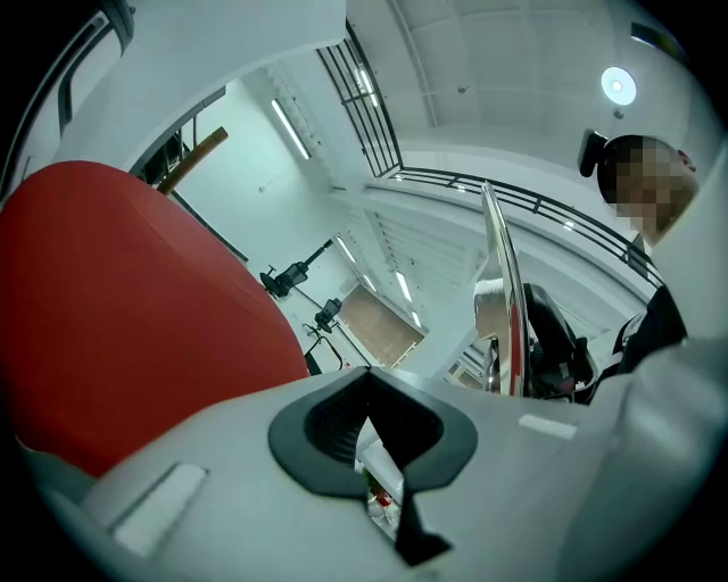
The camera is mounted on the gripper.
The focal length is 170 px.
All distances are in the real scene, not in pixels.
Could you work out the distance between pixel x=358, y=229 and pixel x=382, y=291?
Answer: roughly 2.16 m
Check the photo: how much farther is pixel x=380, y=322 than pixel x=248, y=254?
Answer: roughly 1.95 m
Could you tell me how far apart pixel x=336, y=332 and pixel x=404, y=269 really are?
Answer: roughly 2.75 m
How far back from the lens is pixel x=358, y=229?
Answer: roughly 4.47 m
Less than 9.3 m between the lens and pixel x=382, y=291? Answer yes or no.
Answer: yes
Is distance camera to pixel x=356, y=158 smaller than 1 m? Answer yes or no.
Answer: no
